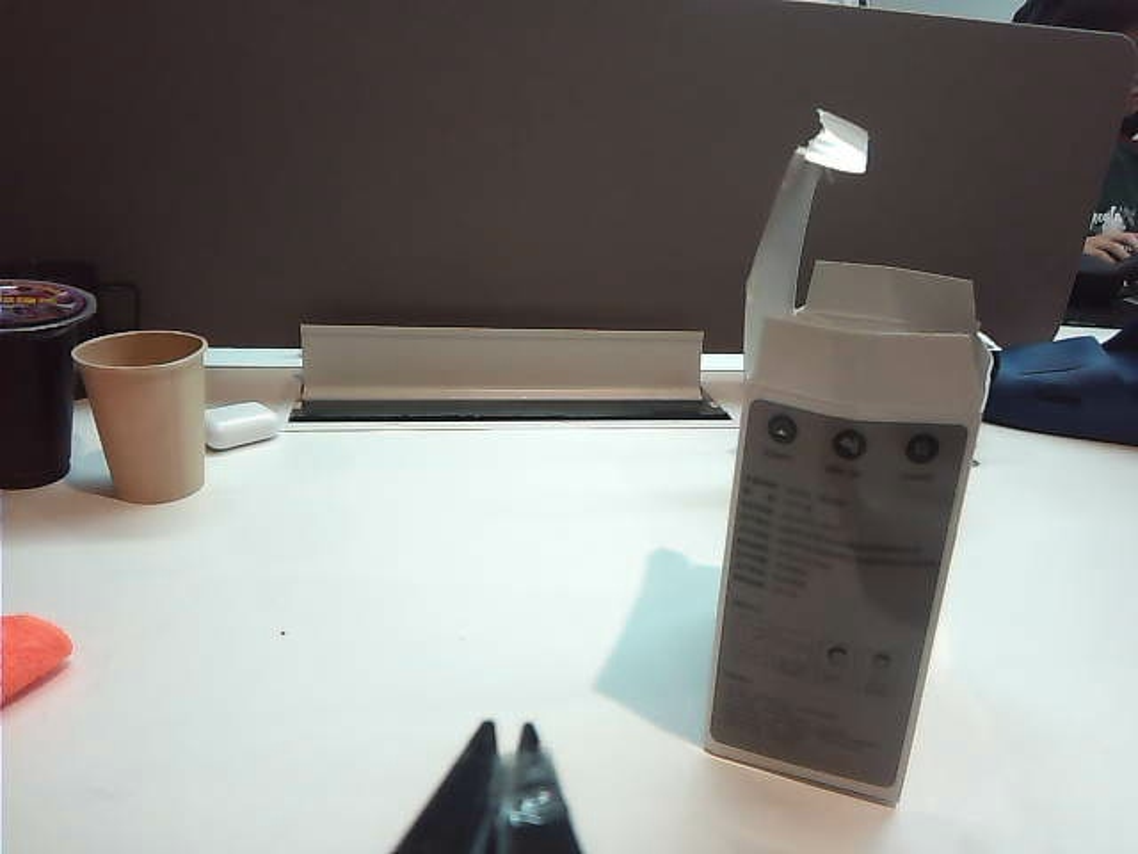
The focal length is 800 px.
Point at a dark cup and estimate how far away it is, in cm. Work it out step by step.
Pixel: (36, 374)
Opposite edges: (48, 281), (48, 484)
Apparent span = 484 - 281 = 203 px
Physical span ≈ 13.0 cm
Depth = focal length × physical span / apparent span = 800 × 13.0 / 203 = 51.2 cm
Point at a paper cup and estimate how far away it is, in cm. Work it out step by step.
Pixel: (148, 415)
Opposite edges: (140, 331), (140, 502)
Apparent span = 502 - 331 = 171 px
Physical span ≈ 11.0 cm
Depth = focal length × physical span / apparent span = 800 × 11.0 / 171 = 51.5 cm
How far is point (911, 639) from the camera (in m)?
0.29
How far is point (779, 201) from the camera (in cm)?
26.3
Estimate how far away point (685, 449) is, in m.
0.65
